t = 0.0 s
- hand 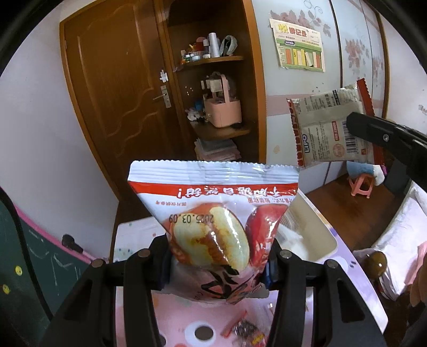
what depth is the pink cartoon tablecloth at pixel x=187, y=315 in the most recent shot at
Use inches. I'd say 10.7 in.
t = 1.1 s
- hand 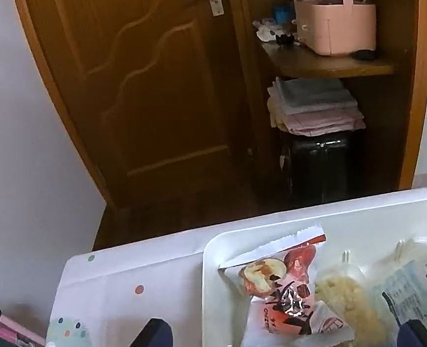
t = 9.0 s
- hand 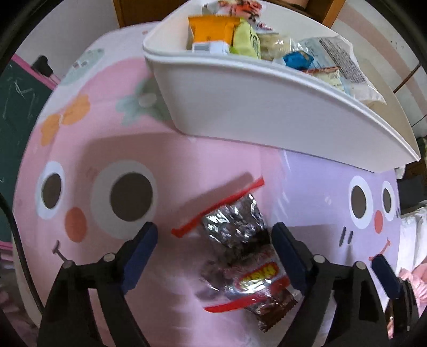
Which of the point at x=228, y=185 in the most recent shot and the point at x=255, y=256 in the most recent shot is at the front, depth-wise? The nearer one is the point at x=255, y=256 in the most recent shot.
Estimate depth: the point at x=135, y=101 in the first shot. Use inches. Roughly 43.1 in.
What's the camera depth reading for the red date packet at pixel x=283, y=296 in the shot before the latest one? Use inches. 7.6 in, roughly.
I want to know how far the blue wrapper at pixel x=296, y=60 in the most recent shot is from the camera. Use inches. Its depth is about 4.2 in.
